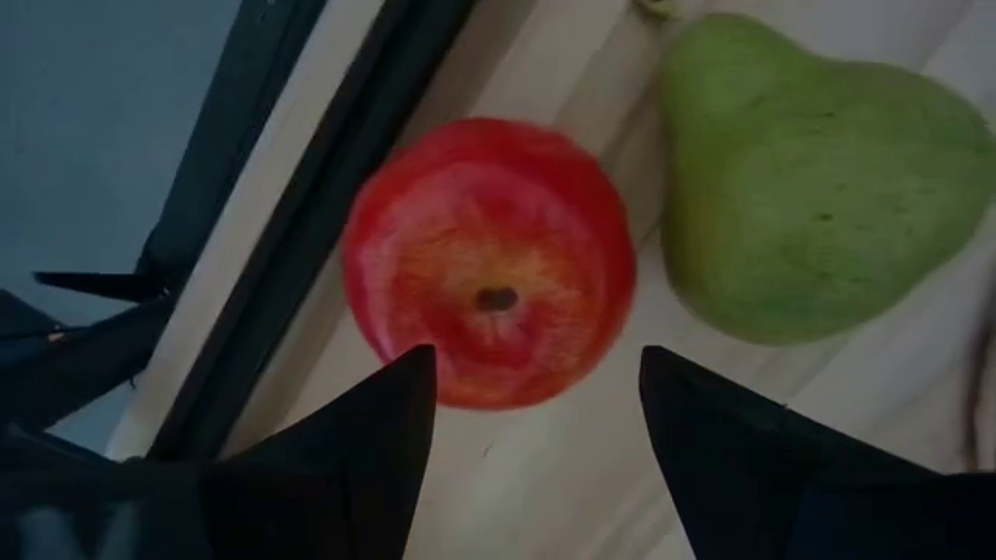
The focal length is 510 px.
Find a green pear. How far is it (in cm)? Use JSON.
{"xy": [810, 178], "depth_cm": 10.5}
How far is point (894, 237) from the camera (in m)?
0.110
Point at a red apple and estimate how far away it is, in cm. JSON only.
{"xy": [486, 260], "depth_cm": 10.9}
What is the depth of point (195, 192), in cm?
52.3
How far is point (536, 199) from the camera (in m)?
0.108
